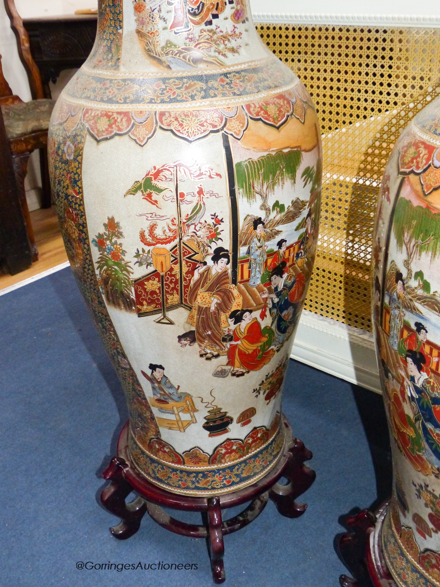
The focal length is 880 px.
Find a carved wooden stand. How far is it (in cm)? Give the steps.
Location: (204, 505)
Opposite edges: (104, 506), (308, 487)
Span in pixels = sqrt((308 - 104)**2 + (506 - 487)**2) = 205 px
Physical span ~ 39.0 cm
Depth = focal length * physical span / span in pixels = 880 * 39.0 / 205 = 167.4 cm
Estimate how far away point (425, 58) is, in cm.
163.6
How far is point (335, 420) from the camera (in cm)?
197.5
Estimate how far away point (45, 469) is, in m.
1.888
